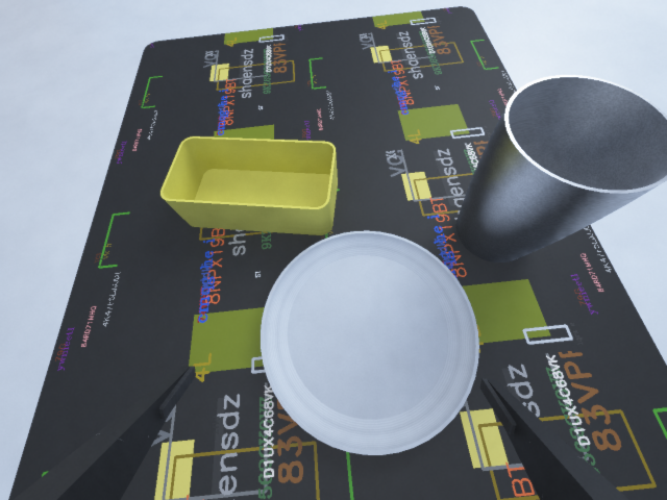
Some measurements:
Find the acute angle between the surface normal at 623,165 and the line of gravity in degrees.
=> 87°
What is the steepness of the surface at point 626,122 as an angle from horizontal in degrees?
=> 88°
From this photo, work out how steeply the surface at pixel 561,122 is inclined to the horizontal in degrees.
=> 87°
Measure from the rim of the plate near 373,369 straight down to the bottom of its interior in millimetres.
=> 8 mm
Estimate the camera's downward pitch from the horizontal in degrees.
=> 65°
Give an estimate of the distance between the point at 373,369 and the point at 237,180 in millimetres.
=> 182 mm
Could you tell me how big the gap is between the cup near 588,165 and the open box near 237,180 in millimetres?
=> 87 mm
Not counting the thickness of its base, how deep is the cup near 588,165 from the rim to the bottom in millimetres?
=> 93 mm
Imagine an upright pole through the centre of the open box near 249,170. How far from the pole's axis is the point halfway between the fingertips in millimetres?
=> 148 mm
